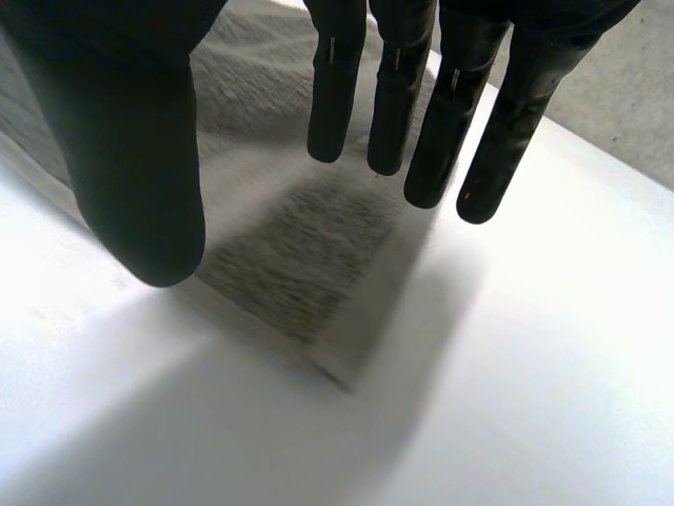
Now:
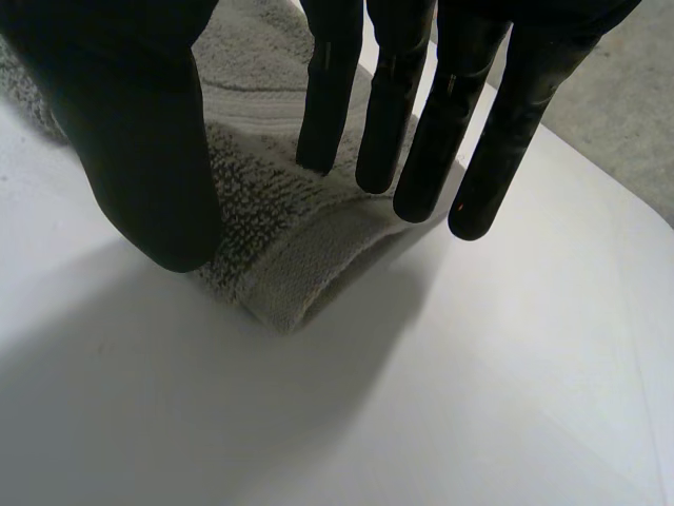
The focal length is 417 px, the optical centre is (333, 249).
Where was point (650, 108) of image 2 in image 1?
out of view
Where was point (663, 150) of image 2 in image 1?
out of view
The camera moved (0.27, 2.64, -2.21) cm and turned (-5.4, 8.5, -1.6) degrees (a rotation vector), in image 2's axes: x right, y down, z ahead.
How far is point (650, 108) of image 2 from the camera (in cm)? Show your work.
In image 1: out of view, so can't triangulate
Depth by eye ≈ 54.0 cm
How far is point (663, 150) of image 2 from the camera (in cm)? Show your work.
In image 1: out of view, so can't triangulate
Depth by eye ≈ 55.3 cm
